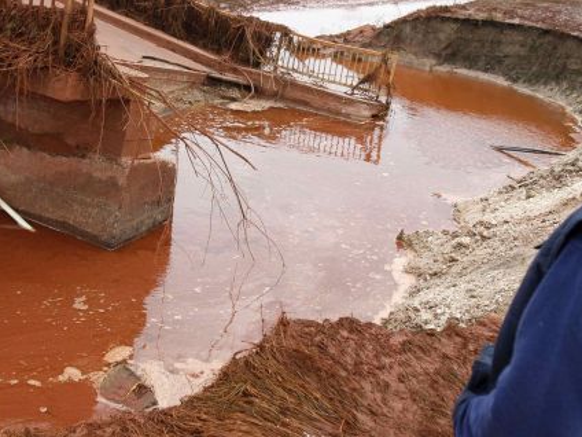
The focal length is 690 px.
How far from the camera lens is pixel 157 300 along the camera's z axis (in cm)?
666

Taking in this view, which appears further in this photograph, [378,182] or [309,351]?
[378,182]

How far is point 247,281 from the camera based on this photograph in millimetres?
7184

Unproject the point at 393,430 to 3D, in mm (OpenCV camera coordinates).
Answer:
(578, 1198, 3958)

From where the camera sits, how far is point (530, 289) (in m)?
1.62

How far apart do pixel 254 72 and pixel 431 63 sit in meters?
11.6

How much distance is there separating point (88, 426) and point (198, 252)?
3926mm

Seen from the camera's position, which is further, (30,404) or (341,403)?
(30,404)

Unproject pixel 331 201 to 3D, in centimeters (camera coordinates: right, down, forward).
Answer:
(58, -25, 979)

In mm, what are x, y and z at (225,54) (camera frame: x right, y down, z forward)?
(-1443, -3631, 15008)

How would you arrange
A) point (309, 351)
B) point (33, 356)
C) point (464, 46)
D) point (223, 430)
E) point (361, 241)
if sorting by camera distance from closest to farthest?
1. point (223, 430)
2. point (309, 351)
3. point (33, 356)
4. point (361, 241)
5. point (464, 46)

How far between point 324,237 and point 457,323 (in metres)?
3.10

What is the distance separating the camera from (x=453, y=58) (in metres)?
24.7

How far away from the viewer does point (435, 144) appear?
14.1 meters

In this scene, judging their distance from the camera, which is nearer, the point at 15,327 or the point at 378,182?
the point at 15,327

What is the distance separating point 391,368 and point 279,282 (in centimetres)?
281

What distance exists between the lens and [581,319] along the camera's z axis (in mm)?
1364

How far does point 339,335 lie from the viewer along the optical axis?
490 centimetres

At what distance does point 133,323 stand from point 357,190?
16.8ft

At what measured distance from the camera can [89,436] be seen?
3.74 m

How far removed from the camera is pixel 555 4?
3700cm

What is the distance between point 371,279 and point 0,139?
440cm

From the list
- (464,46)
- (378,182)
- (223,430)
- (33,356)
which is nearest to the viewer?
(223,430)
